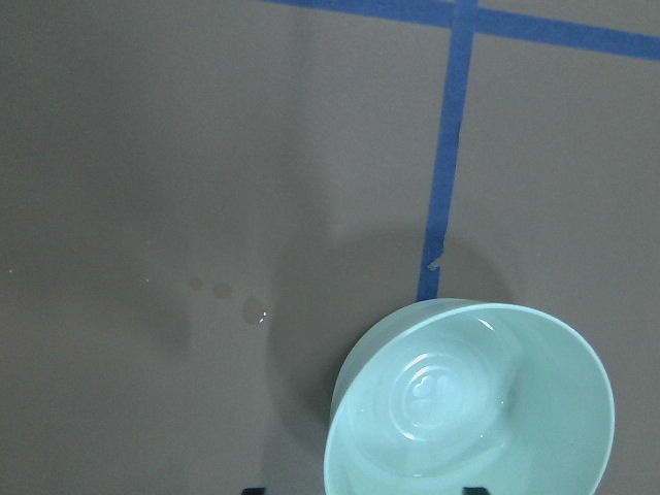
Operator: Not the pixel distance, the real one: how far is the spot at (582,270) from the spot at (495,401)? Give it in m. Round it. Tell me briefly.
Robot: From the spot at (582,270) to the spot at (495,401) it is 0.08m.
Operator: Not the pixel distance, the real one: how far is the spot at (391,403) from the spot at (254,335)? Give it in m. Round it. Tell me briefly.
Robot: From the spot at (391,403) to the spot at (254,335) it is 0.07m.
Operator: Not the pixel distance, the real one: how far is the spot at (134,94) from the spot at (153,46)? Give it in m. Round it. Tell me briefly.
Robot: From the spot at (134,94) to the spot at (153,46) it is 0.02m.
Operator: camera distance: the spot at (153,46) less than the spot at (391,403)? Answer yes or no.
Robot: yes
